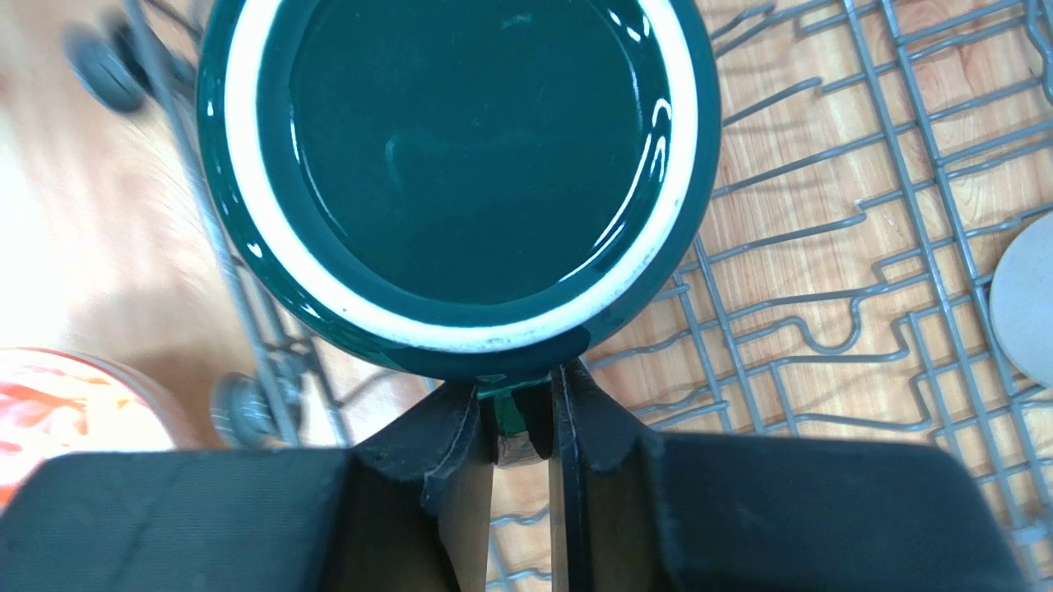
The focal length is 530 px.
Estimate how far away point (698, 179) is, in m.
0.10
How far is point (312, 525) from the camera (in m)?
0.03
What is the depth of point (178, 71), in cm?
16.9
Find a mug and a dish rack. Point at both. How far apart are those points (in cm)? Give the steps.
Mug: pixel (462, 146), depth: about 9.9 cm
Dish rack: pixel (974, 416), depth: about 25.6 cm
Gap across the image: about 24.8 cm
Depth gap = 25.6 - 9.9 = 15.7 cm
Straight-line distance = sqrt(gap across the image^2 + depth gap^2) = sqrt(24.8^2 + 15.7^2) = 29.4 cm
